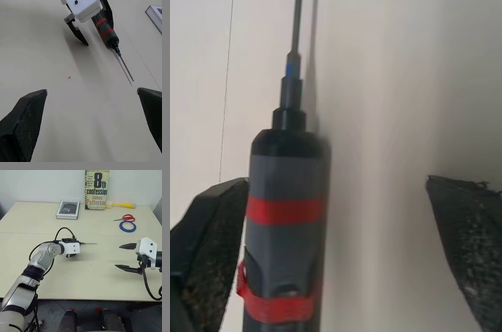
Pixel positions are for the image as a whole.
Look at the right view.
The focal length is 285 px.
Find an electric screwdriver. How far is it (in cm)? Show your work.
Location: (283, 231)
Endpoints: (249, 157), (330, 163)
Size in the image = √((330 − 249)² + (163 − 157)²) = 81 px
True size ≈ 3.6 cm
Distance from the camera = focal length × true size / size in the image = 285 × 3.6 / 81 = 12.7 cm
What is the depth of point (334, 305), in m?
0.122
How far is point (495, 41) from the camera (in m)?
0.084
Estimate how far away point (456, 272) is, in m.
0.078
